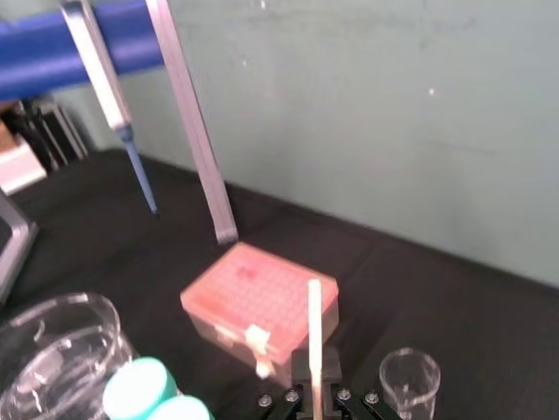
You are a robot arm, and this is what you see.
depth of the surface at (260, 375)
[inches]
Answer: Depth: 13.0 in.
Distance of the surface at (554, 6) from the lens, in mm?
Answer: 461 mm from the camera.
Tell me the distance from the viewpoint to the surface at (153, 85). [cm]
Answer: It's about 110.9 cm away.
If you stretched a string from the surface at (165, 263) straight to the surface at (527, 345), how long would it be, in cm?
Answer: Estimated: 38.2 cm.
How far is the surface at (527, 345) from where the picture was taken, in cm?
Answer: It's 30.8 cm away.
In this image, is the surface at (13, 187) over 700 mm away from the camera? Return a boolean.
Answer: True
